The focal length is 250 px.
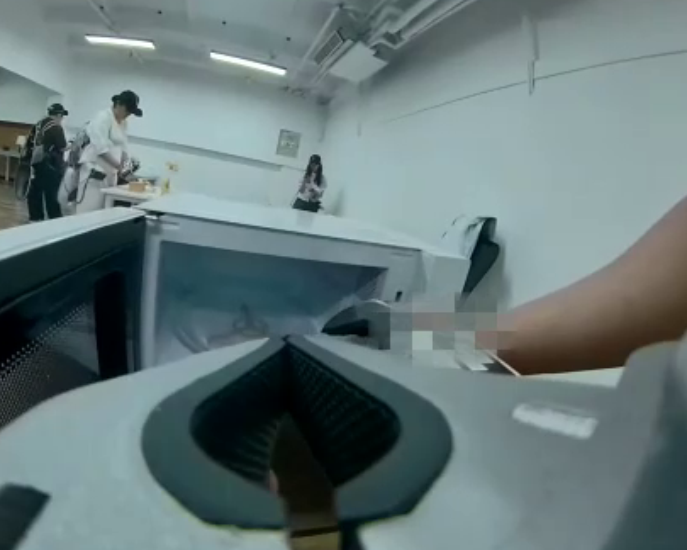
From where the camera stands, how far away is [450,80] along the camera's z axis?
203.2cm

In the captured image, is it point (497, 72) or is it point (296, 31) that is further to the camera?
point (296, 31)

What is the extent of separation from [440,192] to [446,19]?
6.344ft

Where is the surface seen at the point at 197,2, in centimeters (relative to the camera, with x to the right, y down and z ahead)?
(-176.4, -360.0, 181.0)

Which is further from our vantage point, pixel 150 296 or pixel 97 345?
pixel 150 296

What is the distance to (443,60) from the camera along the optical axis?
6.766 ft

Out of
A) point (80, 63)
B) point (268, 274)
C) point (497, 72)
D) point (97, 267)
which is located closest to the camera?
point (97, 267)

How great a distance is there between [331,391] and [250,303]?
1.506 feet

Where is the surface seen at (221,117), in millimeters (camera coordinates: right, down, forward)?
(-2184, -2880, 3762)

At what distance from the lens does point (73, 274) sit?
0.10 metres

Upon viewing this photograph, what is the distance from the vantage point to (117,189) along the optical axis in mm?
1612

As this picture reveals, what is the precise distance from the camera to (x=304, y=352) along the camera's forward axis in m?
0.10

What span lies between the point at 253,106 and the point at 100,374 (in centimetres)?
518.8

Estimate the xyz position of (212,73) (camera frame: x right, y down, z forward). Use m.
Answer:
(-2.269, -3.661, 3.330)

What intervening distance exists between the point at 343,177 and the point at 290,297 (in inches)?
144.49

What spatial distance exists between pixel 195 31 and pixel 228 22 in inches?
27.55

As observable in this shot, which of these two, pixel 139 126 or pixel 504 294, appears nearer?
pixel 504 294

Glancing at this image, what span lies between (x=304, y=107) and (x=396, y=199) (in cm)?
319.7

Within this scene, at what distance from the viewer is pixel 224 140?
3954 millimetres

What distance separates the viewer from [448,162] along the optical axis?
215.7cm

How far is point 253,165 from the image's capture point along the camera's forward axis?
4.37 meters

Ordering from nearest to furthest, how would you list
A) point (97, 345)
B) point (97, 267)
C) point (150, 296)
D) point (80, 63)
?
point (97, 267) → point (97, 345) → point (150, 296) → point (80, 63)

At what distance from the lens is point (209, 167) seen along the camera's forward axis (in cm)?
401.4
